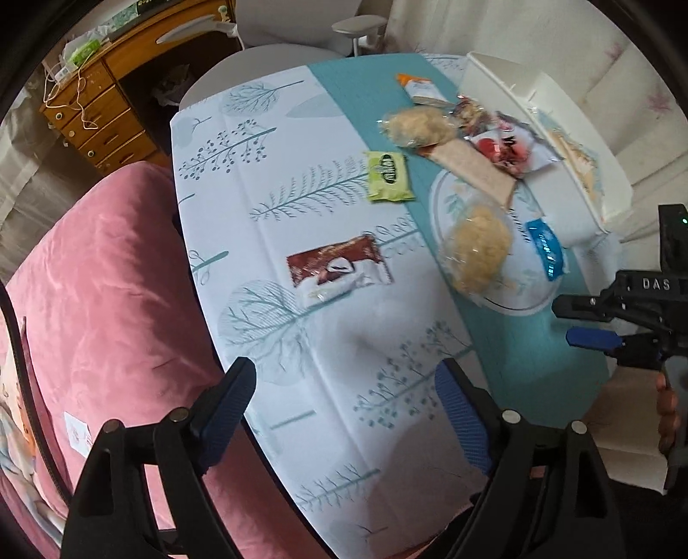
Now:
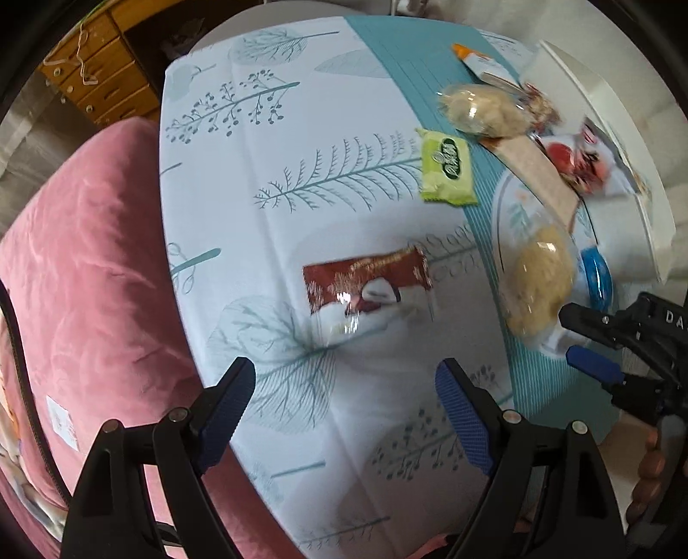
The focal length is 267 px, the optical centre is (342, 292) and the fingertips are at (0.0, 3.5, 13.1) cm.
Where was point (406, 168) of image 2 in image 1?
[357, 181]
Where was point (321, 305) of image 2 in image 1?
[300, 280]
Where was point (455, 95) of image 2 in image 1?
[391, 120]
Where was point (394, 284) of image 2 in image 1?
[350, 259]
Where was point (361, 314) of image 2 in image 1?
[328, 282]
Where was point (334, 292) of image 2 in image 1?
[309, 270]
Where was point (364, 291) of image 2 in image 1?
[329, 266]
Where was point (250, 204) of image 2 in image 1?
[247, 219]
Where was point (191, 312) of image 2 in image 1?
[208, 297]
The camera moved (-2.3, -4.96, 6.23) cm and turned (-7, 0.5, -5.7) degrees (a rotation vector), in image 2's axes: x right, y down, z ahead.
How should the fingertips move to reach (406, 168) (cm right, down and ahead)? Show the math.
Same point in image 1: (357, 181)
Lens distortion: too large to triangulate
Estimated depth: about 18.4 cm
Right of the camera: about 4.8 cm
Down from the camera: about -9.5 cm
Offset = (right, down, depth) - fingertips = (4.8, -9.5, 18.4) - (0.0, 3.5, 13.1) = (4.8, -13.0, 5.3) cm
Would the fingertips close on that exact spot? no
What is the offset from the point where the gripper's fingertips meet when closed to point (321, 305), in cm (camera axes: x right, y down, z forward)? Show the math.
Same point in image 1: (300, 280)
Lens distortion: small
With the camera's turn undone = (300, 280) rotated by (7, -0.5, 5.7) degrees = (300, 243)
Shift in y = 243 - 305 = -62 px
Pixels from centre = 243 - 292 = -49 px
Depth = (focal length * move down - pixels from centre * move ahead) / shift = (267 * (-4.96) - (-49) * 6.23) / (-62) = (-1324.32 - (-305.27)) / (-62) = -1019.05 / (-62) = 16.4 cm
Right of the camera = (x - centre x) * depth / focal length = (321 - 342) * 16.4 / 267 = -1.3 cm
Down from the camera = (y - centre y) * depth / focal length = (305 - 292) * 16.4 / 267 = 0.8 cm
Offset = (right, down, depth) - fingertips = (-1.3, 0.8, 16.4) - (0.0, 3.5, 13.1) = (-1.3, -2.7, 3.3) cm
Would the fingertips close on that exact spot? no
